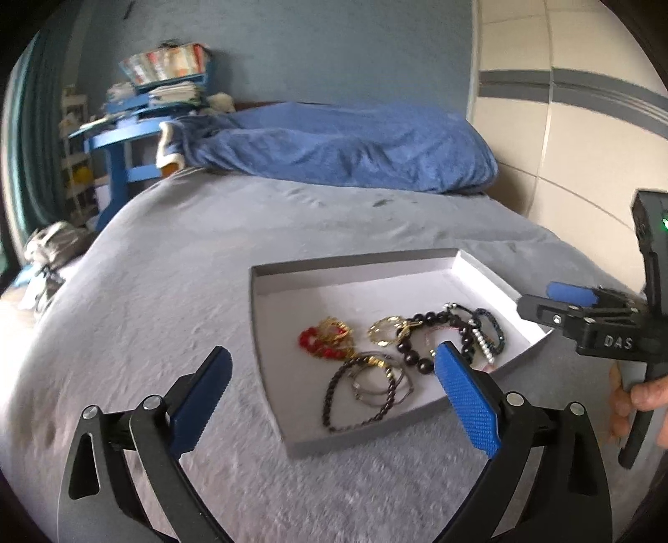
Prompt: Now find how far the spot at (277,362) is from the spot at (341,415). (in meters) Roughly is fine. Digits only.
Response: 0.07

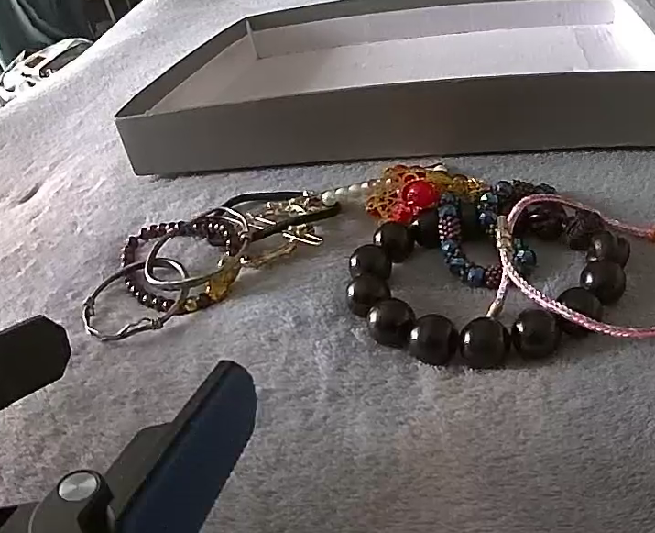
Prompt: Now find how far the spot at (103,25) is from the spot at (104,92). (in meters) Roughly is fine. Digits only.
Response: 1.94

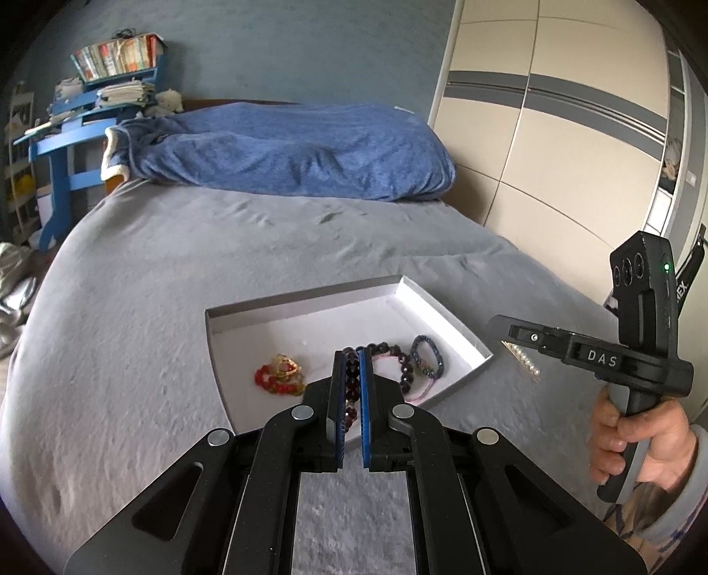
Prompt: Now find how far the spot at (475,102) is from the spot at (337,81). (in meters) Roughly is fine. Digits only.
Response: 0.94

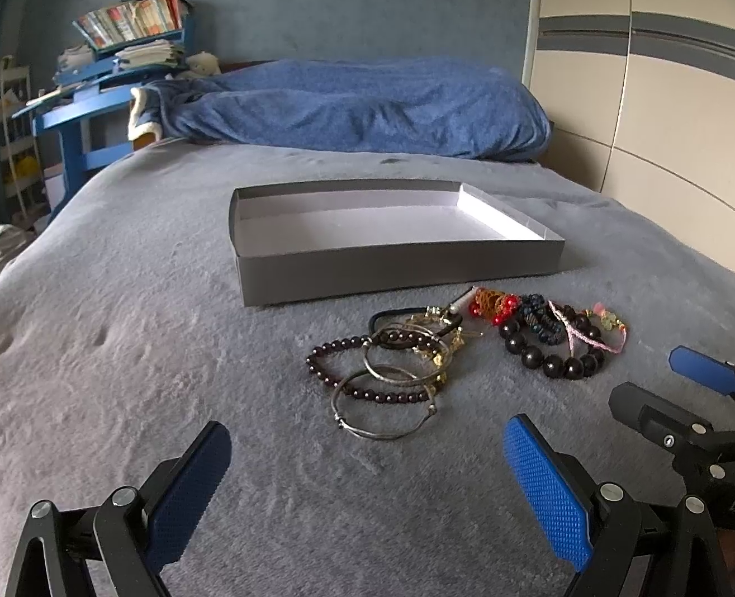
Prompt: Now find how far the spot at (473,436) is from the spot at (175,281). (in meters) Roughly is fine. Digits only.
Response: 0.24

